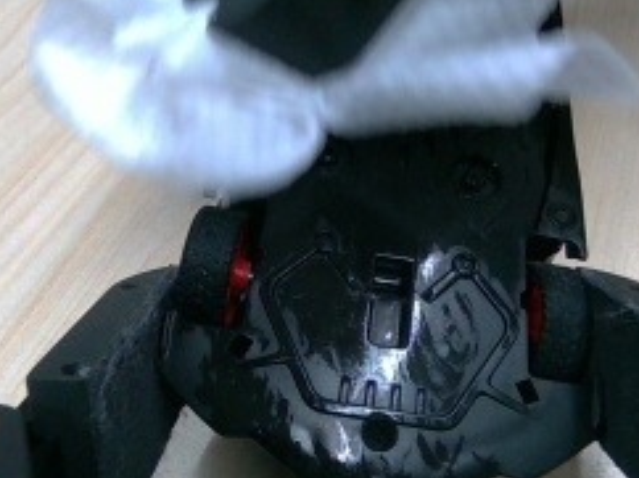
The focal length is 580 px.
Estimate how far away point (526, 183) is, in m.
0.092
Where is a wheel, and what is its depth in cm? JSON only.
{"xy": [215, 273], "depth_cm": 8.4}
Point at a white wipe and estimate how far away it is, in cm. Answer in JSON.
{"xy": [201, 114], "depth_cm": 8.9}
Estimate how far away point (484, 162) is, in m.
0.093
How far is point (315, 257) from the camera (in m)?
0.085
